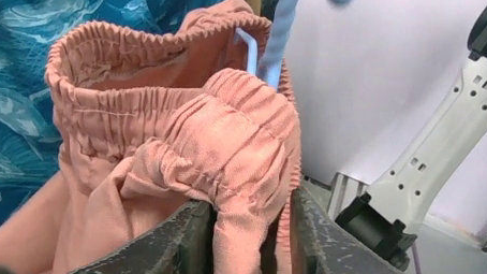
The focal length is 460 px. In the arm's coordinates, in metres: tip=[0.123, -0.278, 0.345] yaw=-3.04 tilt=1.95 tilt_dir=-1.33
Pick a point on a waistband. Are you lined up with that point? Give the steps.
Waistband: pixel (111, 63)
Spot straight below the gripper: (256, 193)
Gap right in the image ≈ -0.061 m
Gap up in the image ≈ 0.039 m
Image right, in the arm's axes = (cos(yaw), sin(yaw)) = (cos(-3.04), sin(-3.04)) = (-0.995, -0.101)
Image up, in the arm's axes = (-sin(yaw), cos(yaw)) = (0.101, -0.995)
Move = gap right · image right + gap up · image up = -0.061 · (-0.995, -0.101) + 0.039 · (0.101, -0.995) = (0.065, -0.033) m
Target = tip + move = (0.123, -0.278) + (0.065, -0.033) = (0.188, -0.311) m
Length of the move = √(0.065² + (-0.033)²) = 0.073 m
Lined up (within 0.02 m)? 0.073 ≥ 0.02, so no
